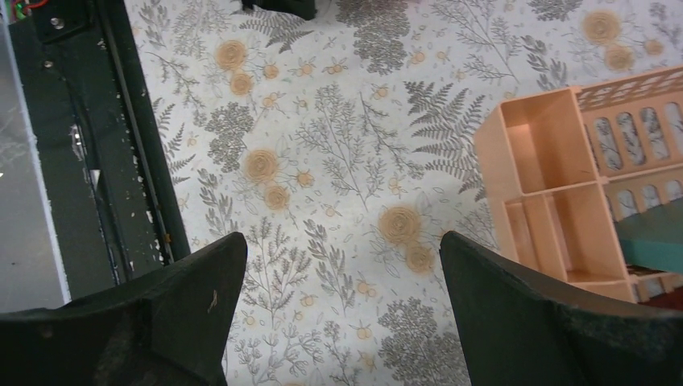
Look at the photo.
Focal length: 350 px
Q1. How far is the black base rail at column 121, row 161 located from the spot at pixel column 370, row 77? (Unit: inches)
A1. Looks like 12.5 inches.

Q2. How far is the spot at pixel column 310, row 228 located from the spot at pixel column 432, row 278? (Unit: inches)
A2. Looks like 5.6 inches.

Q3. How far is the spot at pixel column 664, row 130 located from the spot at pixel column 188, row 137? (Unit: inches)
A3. Looks like 20.7 inches.

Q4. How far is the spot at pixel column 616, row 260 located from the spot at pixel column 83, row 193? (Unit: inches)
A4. Looks like 21.9 inches.

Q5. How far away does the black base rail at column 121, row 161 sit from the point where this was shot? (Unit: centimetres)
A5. That's 42.3 centimetres.

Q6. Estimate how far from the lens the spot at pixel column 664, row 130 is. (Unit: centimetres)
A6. Depth: 36.1 centimetres.

